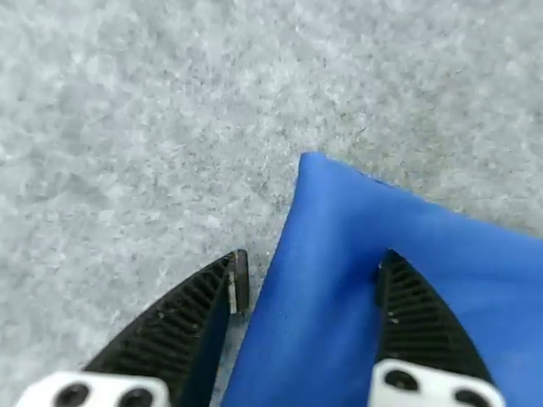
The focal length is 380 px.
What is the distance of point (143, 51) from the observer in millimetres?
129

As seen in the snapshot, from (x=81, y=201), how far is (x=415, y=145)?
12.3cm

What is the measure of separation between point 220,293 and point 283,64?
8.5 centimetres

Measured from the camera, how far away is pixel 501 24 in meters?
0.166

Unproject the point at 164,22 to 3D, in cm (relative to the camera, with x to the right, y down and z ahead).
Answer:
(-3.3, -6.0, 13.2)

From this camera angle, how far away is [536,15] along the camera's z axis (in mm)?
171

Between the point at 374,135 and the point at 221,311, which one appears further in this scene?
the point at 374,135

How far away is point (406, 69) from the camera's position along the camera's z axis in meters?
0.153

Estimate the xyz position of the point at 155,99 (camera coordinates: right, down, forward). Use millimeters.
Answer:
(-35, -33, 130)

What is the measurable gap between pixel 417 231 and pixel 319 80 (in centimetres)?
6.5

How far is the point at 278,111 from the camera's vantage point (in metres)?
0.140

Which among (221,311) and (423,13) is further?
(423,13)

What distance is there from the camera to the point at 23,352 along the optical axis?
0.380 ft

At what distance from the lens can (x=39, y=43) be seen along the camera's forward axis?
0.122 metres

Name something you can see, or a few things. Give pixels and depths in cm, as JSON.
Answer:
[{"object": "grey table", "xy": [127, 127], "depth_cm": 12.7}, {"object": "blue shirt", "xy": [356, 288], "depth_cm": 12.6}]

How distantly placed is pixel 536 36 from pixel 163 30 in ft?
0.527

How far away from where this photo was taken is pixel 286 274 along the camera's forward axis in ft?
0.400
